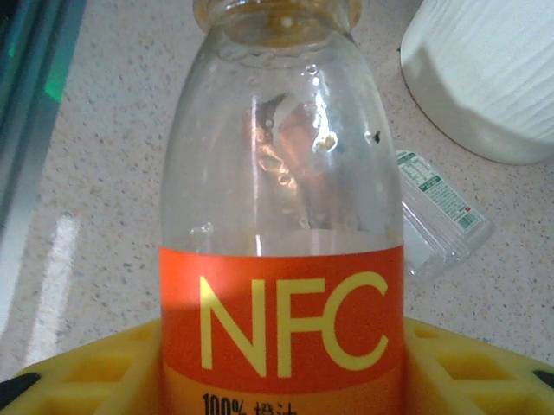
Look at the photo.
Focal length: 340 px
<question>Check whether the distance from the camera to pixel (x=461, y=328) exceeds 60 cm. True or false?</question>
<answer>false</answer>
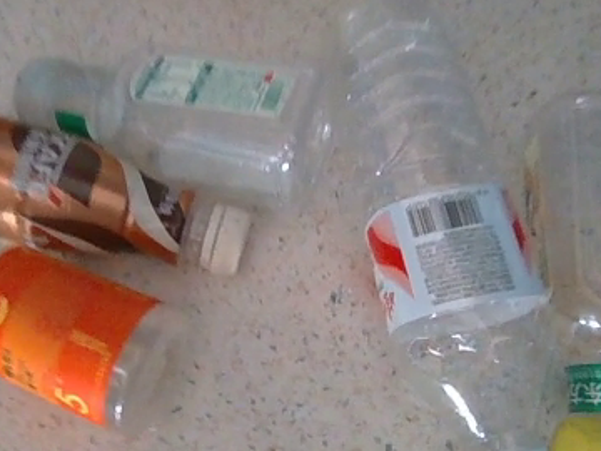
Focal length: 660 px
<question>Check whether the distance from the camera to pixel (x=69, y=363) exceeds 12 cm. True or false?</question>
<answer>true</answer>
